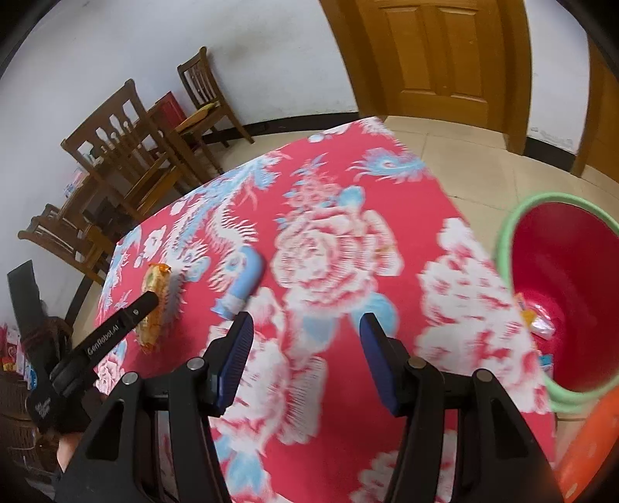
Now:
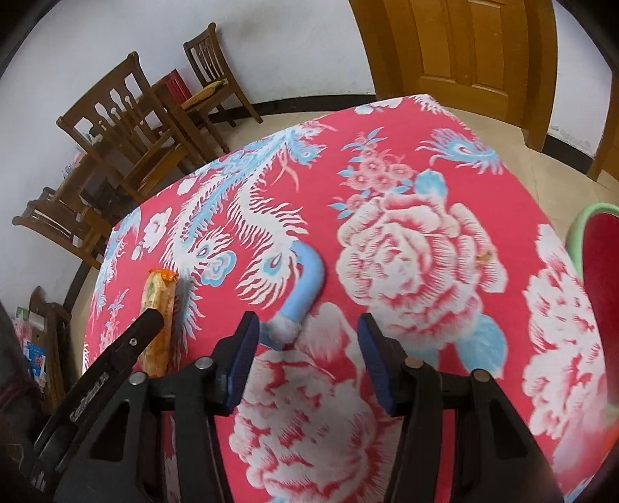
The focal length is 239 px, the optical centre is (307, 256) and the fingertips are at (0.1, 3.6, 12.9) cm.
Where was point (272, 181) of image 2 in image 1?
[238, 203]
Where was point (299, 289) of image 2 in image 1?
[245, 278]
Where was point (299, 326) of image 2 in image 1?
[243, 302]
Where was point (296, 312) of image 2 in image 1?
[242, 292]
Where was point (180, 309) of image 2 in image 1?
[170, 299]
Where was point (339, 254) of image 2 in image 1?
[275, 254]
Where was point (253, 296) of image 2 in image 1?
[218, 286]
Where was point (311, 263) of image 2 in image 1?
[255, 261]
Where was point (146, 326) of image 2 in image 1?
[145, 304]
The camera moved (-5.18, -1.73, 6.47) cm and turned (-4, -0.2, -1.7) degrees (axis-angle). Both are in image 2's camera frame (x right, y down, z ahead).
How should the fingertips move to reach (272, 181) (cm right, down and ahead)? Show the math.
In image 1: (238, 203)
Lens distortion: too large to triangulate
Depth by eye ≈ 23.1 cm
Right of the camera ≈ -3.6 cm
Down from the camera ≈ -7.6 cm
Offset = (right, down, depth) − fingertips = (-3.6, -7.6, 23.1) − (0.1, 3.6, 12.9) = (-3.7, -11.2, 10.2) cm
Between the fingers? no
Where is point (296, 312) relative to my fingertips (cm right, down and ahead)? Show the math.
In image 1: (242, 292)
Lens distortion: too large to triangulate
Depth by eye ≈ 13.6 cm
Right of the camera = (x − centre x) × depth / focal length = (296 − 307) × 13.6 / 239 = -0.6 cm
Down from the camera = (y − centre y) × depth / focal length = (312 − 256) × 13.6 / 239 = 3.2 cm
Offset = (right, down, depth) − fingertips = (-0.6, 3.2, 13.6) − (0.1, 3.6, 12.9) = (-0.7, -0.4, 0.7) cm
Between the fingers? maybe
